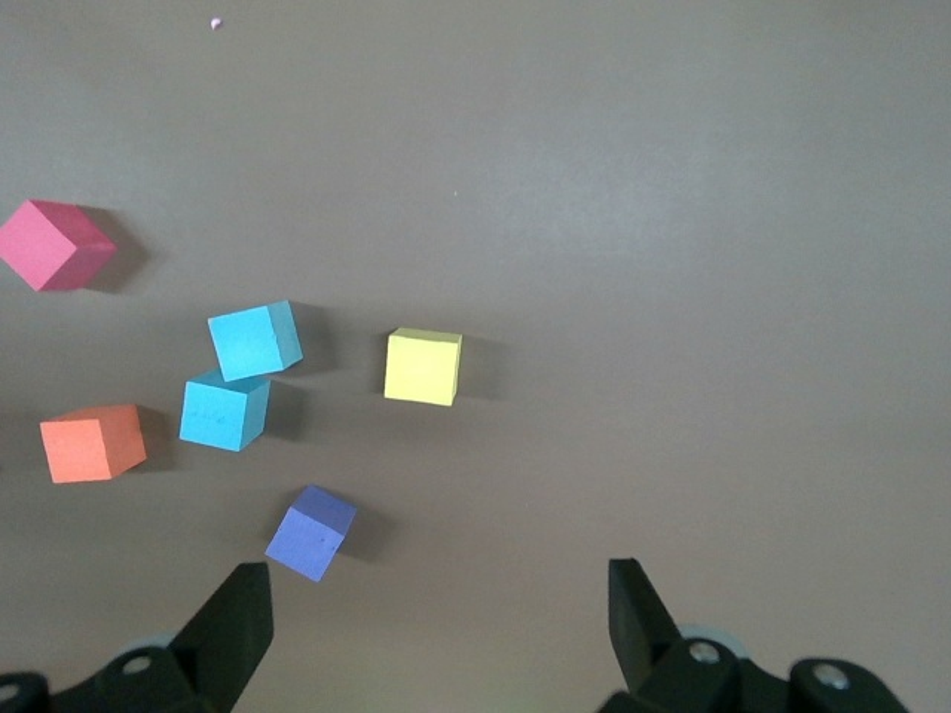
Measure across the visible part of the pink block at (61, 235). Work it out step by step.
Real size ≈ 8.3 cm
Edges: (23, 276), (84, 212)
Size in pixels = √((84 − 23)² + (276 − 212)²) = 88 px
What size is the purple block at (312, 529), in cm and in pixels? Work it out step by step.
Real size ≈ 7.7 cm
Edges: (292, 567), (330, 497)
Size in pixels = √((330 − 292)² + (567 − 497)²) = 80 px
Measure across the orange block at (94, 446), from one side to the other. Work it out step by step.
Real size ≈ 7.0 cm
Edges: (87, 409), (101, 479)
Size in pixels = √((101 − 87)² + (479 − 409)²) = 71 px
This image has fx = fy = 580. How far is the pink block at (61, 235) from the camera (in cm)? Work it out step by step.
Distance from the camera = focal length × real size ÷ size in pixels = 580 × 8.3 ÷ 88 = 54.7 cm
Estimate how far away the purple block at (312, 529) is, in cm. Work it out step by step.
Distance from the camera = focal length × real size ÷ size in pixels = 580 × 7.7 ÷ 80 = 55.8 cm
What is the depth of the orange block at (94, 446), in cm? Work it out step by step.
Distance from the camera = focal length × real size ÷ size in pixels = 580 × 7.0 ÷ 71 = 57.2 cm
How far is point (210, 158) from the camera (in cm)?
55.5
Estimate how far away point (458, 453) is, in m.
0.603
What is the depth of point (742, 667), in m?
0.101
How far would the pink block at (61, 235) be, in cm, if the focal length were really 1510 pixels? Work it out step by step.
Distance from the camera = focal length × real size ÷ size in pixels = 1510 × 8.3 ÷ 88 = 142.4 cm
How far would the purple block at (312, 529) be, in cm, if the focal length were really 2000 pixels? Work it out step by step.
Distance from the camera = focal length × real size ÷ size in pixels = 2000 × 7.7 ÷ 80 = 192.5 cm
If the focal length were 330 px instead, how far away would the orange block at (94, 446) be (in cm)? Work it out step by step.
Distance from the camera = focal length × real size ÷ size in pixels = 330 × 7.0 ÷ 71 = 32.5 cm
